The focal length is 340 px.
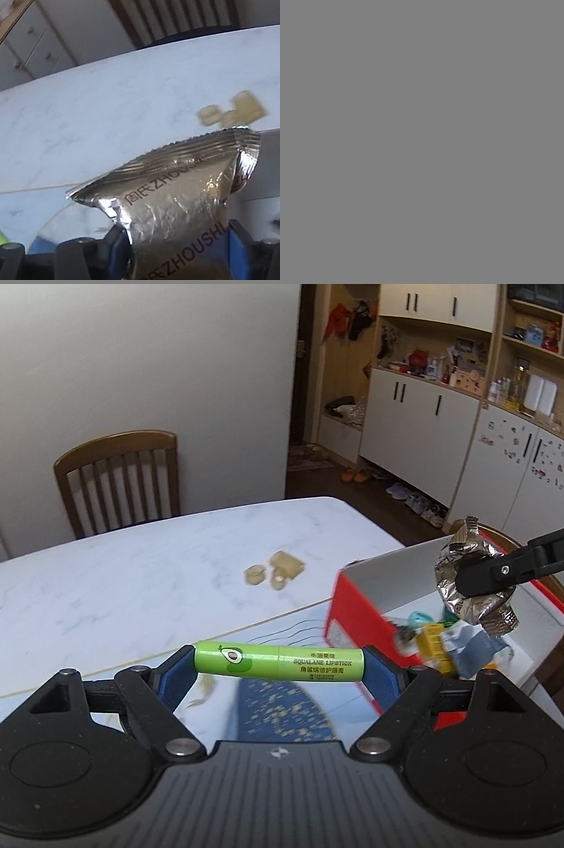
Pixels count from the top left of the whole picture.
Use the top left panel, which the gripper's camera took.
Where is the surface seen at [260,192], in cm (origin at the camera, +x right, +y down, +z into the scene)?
(12.8, 5.6, 34.0)

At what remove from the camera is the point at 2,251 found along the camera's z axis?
0.290 ft

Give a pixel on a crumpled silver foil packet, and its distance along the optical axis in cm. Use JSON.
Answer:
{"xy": [174, 197], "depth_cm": 12.6}

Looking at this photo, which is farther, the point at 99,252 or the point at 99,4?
the point at 99,4

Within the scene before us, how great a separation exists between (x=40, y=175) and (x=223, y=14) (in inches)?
37.19

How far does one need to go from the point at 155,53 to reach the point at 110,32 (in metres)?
0.823

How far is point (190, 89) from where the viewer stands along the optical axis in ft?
1.705

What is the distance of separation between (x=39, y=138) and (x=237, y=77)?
36.7cm

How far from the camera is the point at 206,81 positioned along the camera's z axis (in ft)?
1.694

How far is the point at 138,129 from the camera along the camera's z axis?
0.508 metres

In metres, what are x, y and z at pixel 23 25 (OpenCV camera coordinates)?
(-0.456, -0.439, 1.185)

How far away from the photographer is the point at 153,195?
5.00 inches

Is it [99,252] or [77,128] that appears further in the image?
[77,128]

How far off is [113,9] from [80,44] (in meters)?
0.329

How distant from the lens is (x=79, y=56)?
148.7cm

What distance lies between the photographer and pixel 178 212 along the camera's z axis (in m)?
0.123

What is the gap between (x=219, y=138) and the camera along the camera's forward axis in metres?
0.141
